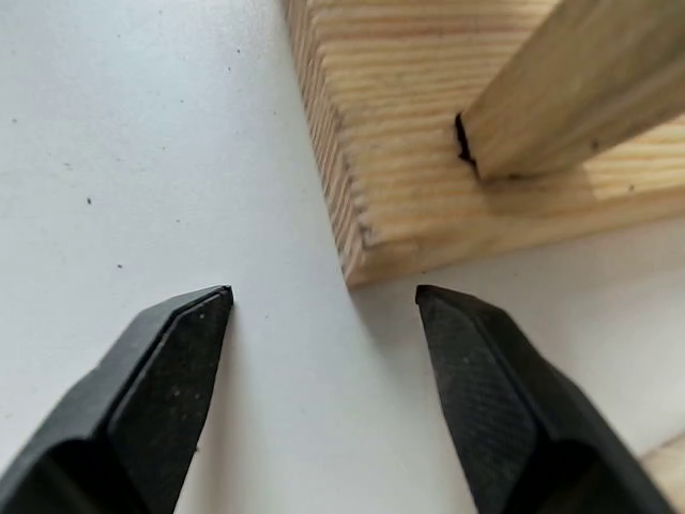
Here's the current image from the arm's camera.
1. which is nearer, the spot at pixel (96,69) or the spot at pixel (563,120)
the spot at pixel (563,120)
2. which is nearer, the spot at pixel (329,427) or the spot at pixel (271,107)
the spot at pixel (329,427)
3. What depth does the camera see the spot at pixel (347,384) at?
99 mm
